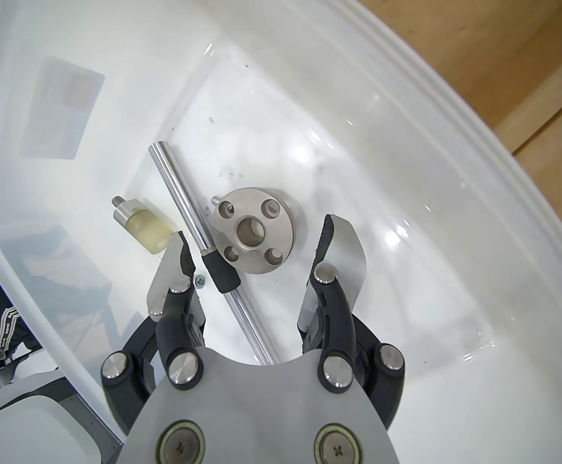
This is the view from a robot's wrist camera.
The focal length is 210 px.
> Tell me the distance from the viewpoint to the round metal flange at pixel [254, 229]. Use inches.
5.9 inches.
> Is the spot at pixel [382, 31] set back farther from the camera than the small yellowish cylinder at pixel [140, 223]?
Nope
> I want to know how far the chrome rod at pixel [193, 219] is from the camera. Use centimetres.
Somewhere near 16.4 centimetres.
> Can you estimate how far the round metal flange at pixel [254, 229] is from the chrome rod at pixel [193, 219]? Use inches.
Approximately 2.0 inches.
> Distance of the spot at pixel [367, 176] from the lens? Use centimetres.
That's 12.5 centimetres.
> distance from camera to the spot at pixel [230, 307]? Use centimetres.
17.9 centimetres from the camera.
